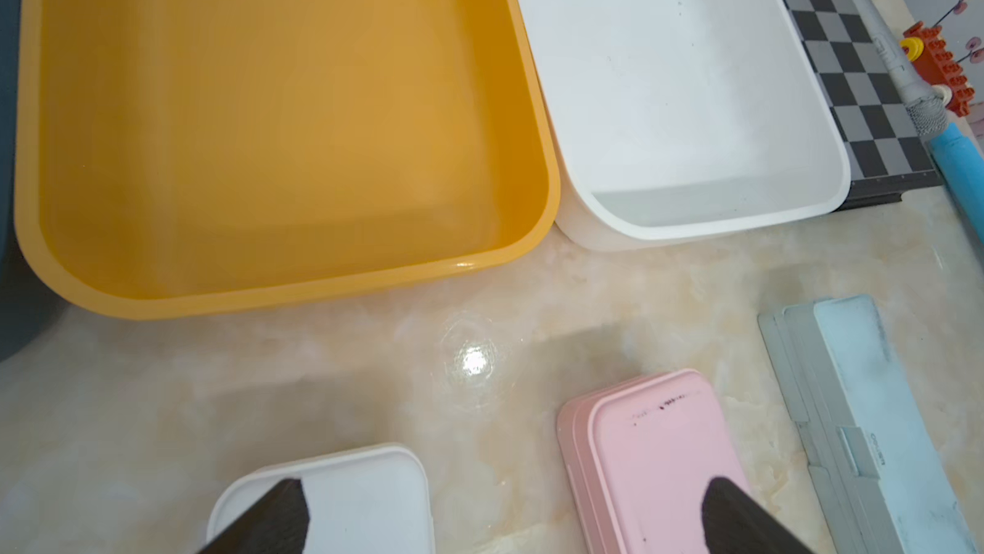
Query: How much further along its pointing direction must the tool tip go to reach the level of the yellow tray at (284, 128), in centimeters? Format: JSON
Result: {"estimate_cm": 23}
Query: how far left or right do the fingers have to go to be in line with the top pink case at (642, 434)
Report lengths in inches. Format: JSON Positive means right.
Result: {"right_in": 3}
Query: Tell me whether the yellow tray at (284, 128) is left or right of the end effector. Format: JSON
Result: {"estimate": "left"}
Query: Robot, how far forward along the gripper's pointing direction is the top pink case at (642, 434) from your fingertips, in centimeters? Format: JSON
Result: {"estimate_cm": 10}
